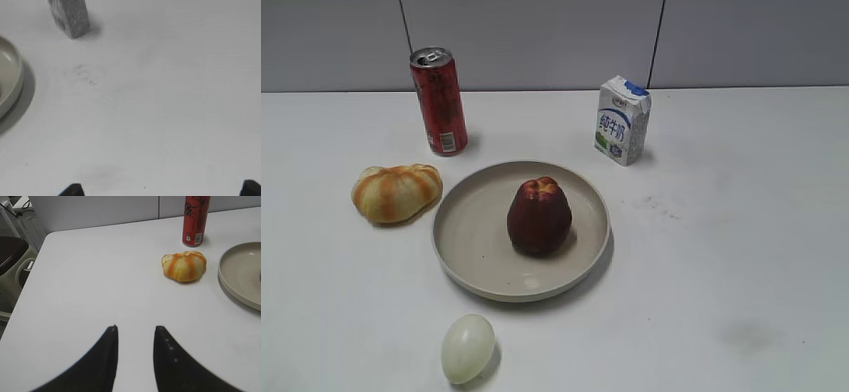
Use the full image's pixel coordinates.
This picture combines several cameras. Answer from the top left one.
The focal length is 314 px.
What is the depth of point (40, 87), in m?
0.445
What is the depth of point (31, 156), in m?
0.371
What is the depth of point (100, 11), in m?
0.548
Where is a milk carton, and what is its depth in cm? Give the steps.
Pixel: (69, 17)
Edge pixels: (55, 21), (87, 13)
Size in pixels = √((87 − 55)² + (21 − 13)²) = 33 px
True size ≈ 5.2 cm
Depth = focal length × true size / size in pixels = 314 × 5.2 / 33 = 49.5 cm
